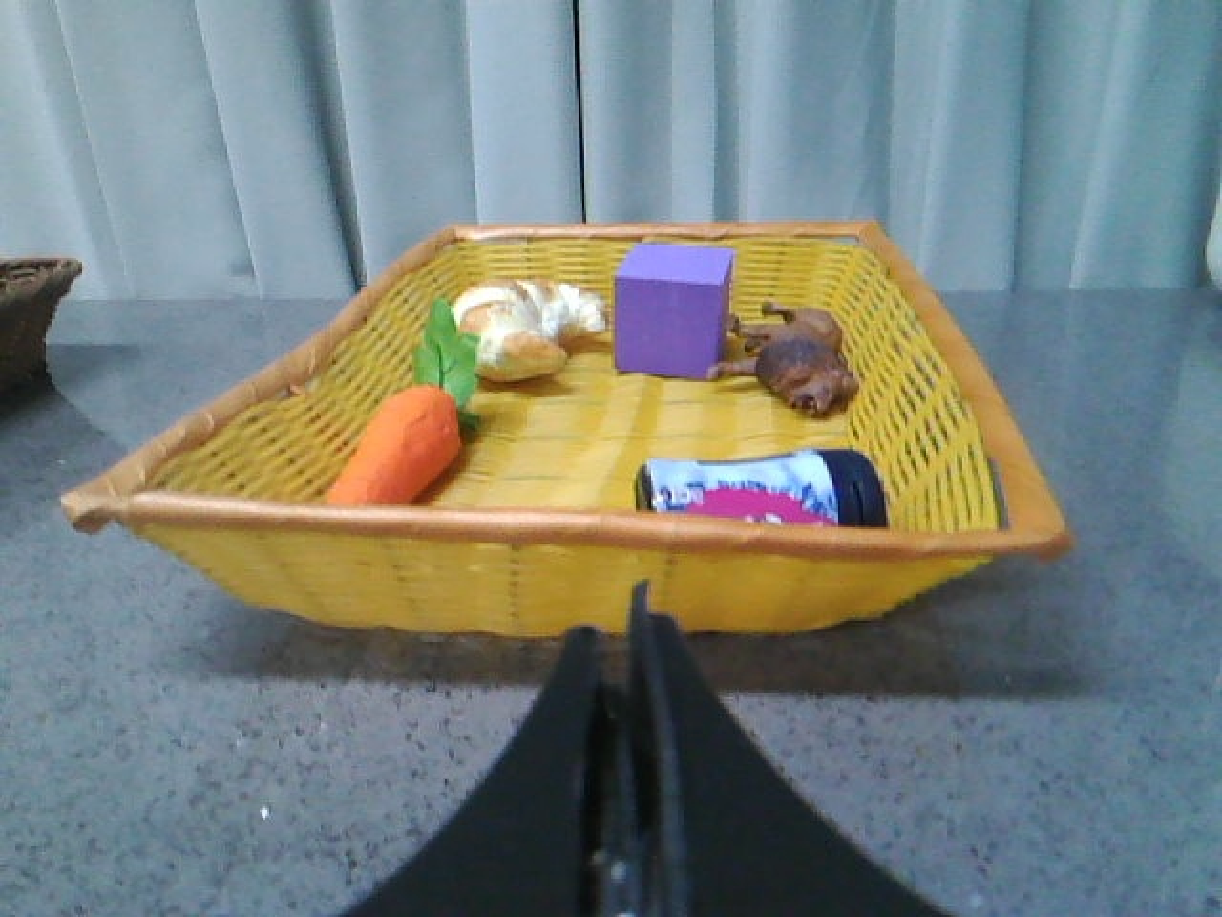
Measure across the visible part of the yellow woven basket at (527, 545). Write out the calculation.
Actual span ≈ 29.3 cm
Edges: (160, 436), (1013, 423)
Span in the image = √((1013 - 160)² + (436 - 423)²) = 853 px
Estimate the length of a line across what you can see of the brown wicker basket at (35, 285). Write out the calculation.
Actual span ≈ 7.6 cm
Edges: (41, 258), (41, 371)
Span in the image = 371 - 258 = 113 px
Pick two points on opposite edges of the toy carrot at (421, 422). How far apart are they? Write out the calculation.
Actual span ≈ 3.8 cm
Edges: (385, 402), (460, 444)
Span in the image = √((460 - 385)² + (444 - 402)²) = 86 px
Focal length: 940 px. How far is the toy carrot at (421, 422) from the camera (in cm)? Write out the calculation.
Distance = focal length · actual span / span in the image = 940 · 3.8 / 86 = 41.5 cm
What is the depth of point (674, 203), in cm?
75.3
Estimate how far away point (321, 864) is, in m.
0.237
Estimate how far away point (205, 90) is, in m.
0.747
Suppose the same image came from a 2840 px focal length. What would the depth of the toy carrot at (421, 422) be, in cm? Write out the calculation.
Distance = focal length · actual span / span in the image = 2840 · 3.8 / 86 = 125.5 cm
